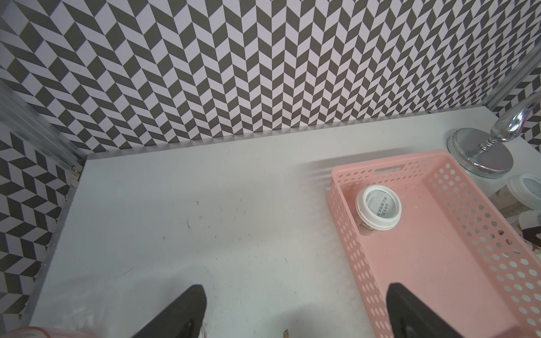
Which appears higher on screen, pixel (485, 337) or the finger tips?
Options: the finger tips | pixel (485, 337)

the finger tips

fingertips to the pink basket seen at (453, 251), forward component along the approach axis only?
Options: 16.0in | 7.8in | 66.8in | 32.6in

7.8in

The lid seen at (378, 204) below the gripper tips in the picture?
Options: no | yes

no

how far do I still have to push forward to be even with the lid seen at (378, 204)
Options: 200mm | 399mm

200mm

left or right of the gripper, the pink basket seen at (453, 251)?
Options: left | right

right

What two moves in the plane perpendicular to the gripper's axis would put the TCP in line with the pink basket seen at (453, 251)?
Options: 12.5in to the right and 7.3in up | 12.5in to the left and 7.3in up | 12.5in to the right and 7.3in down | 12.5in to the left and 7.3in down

12.5in to the right and 7.3in down

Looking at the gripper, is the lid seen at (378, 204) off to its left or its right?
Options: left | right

right

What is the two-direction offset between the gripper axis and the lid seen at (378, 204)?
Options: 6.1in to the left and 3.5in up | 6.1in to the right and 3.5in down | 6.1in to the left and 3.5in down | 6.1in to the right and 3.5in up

6.1in to the right and 3.5in down

